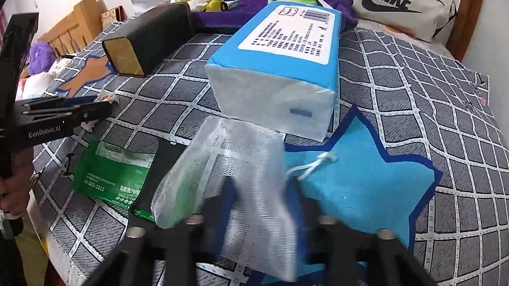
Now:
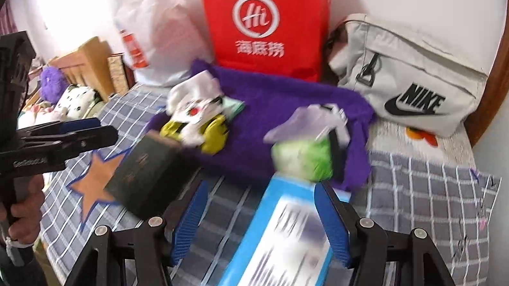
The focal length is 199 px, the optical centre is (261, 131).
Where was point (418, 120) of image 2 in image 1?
[394, 16]
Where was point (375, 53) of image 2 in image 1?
out of view
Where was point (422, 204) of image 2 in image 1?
[416, 64]
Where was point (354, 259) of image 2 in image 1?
on the gripper
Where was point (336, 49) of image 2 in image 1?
out of view
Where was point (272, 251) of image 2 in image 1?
[279, 22]
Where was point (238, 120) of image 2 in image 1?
[234, 10]
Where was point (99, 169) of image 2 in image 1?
[92, 65]
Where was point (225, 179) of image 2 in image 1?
[223, 34]
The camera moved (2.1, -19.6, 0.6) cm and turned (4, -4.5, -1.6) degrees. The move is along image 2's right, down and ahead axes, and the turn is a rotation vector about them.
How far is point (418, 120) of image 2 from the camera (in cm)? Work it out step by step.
Match in image 1: (394, 16)
Lens distortion: too large to triangulate
Depth ≈ 28.3 cm
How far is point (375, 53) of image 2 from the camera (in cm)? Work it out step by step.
Match in image 1: out of view, so can't triangulate
Depth ≈ 27.6 cm
